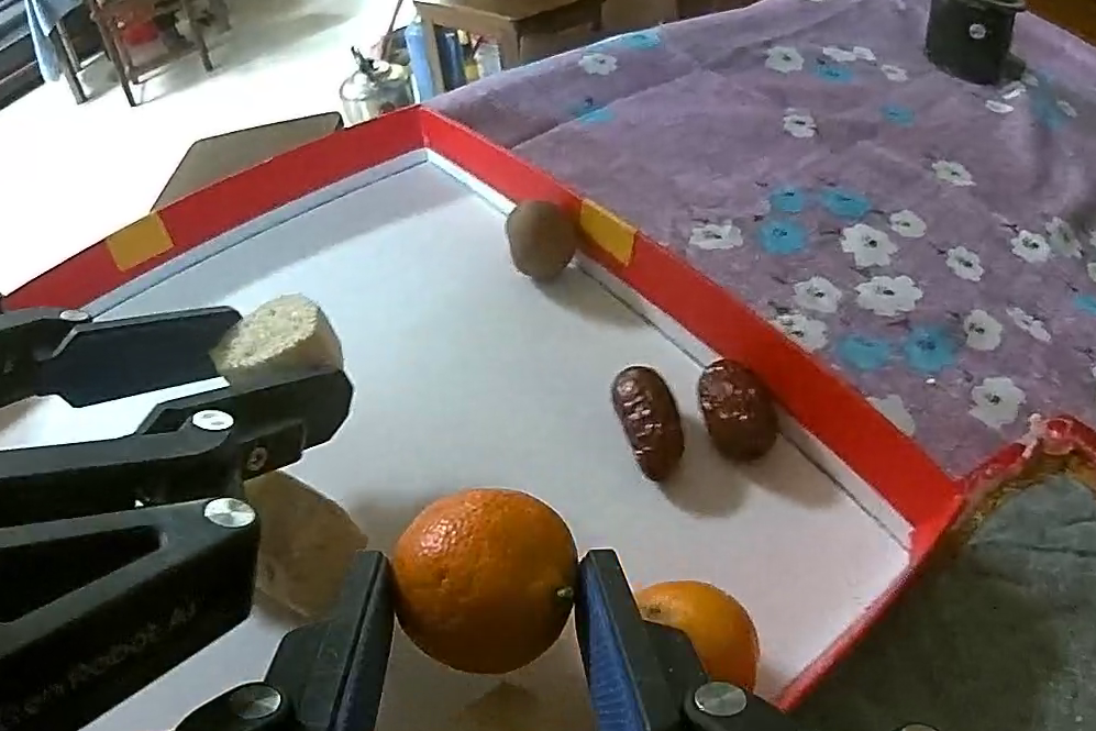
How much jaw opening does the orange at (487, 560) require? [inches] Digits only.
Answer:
1.2
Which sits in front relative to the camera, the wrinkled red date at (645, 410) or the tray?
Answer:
wrinkled red date
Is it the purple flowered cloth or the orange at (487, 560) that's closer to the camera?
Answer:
orange
